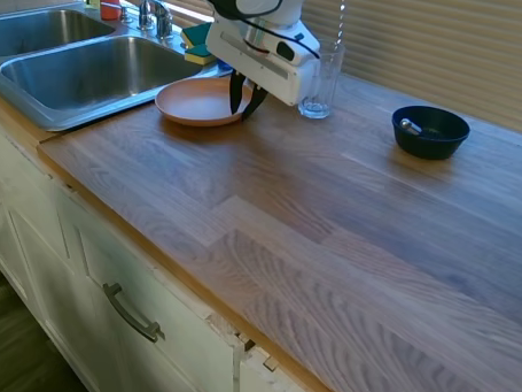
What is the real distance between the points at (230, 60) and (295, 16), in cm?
14.9
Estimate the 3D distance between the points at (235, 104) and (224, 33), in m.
0.130
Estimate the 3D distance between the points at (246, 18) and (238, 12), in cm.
1.9
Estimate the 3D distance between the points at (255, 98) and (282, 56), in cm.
12.0
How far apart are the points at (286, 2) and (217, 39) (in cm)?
16.6
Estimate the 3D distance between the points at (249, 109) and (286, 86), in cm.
10.4
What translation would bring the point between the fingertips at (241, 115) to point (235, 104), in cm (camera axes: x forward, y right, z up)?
-1.6, -1.1, 2.0
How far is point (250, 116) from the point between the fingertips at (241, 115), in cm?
3.0
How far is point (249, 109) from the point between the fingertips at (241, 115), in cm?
3.9
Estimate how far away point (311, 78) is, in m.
0.710
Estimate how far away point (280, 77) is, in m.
0.715
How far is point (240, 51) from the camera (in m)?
0.743
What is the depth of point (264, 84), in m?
0.742
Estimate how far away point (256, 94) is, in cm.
77.3
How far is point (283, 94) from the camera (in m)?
0.726
